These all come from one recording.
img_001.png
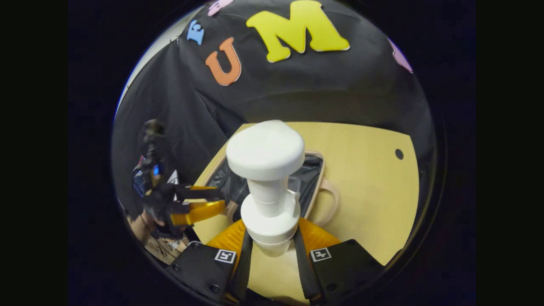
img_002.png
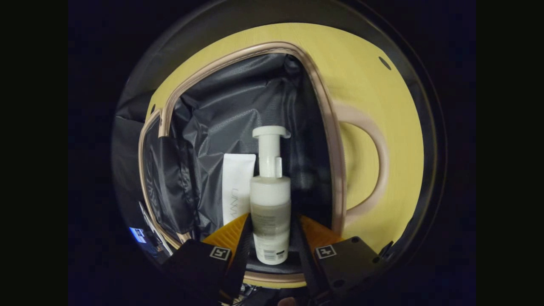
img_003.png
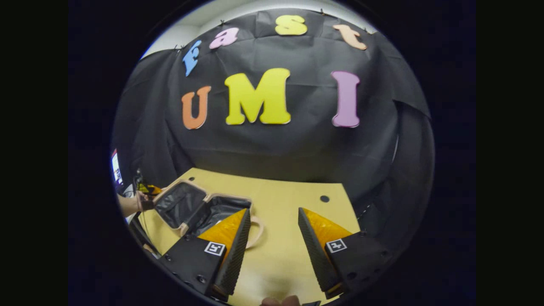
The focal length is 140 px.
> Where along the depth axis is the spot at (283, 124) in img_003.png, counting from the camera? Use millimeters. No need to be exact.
I'd estimate 727 millimeters.
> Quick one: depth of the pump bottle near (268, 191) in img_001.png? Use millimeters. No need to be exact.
Approximately 68 millimeters.
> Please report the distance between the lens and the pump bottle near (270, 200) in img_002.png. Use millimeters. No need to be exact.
114 millimeters from the camera.
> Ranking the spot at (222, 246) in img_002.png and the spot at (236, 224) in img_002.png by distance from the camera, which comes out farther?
The spot at (236, 224) in img_002.png sits farther back.
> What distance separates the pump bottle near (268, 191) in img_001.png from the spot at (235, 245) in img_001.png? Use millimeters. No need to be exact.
Estimated: 63 millimeters.
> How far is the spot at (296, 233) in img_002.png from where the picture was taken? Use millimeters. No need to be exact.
It's roughly 107 millimeters from the lens.
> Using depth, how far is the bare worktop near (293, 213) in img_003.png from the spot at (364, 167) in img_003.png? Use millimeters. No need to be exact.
About 542 millimeters apart.
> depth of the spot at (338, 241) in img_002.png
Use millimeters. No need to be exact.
82 millimeters, roughly.
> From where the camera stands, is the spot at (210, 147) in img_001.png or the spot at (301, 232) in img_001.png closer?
That's the spot at (301, 232) in img_001.png.
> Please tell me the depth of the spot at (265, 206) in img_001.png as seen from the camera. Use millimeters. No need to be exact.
It's roughly 78 millimeters from the lens.
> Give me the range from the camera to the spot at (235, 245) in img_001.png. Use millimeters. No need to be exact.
Looks like 87 millimeters.
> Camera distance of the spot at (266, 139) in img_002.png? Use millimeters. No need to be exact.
Maybe 119 millimeters.
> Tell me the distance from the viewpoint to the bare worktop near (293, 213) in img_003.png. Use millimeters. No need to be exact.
Its depth is about 606 millimeters.
